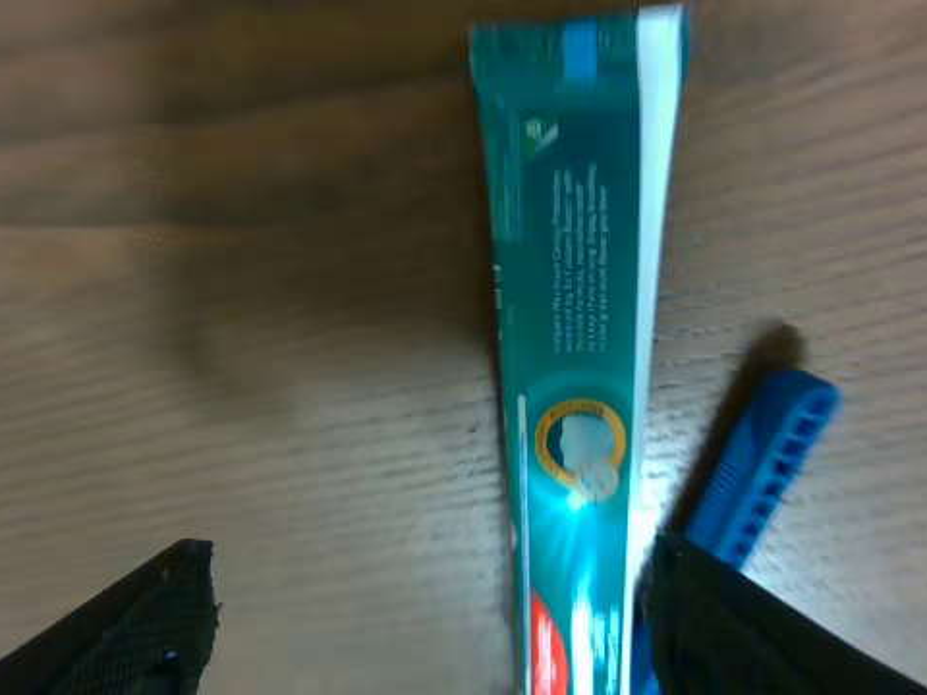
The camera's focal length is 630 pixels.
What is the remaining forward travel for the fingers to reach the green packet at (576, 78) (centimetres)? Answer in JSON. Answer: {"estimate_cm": 3.4}
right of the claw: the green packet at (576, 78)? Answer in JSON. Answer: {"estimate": true}
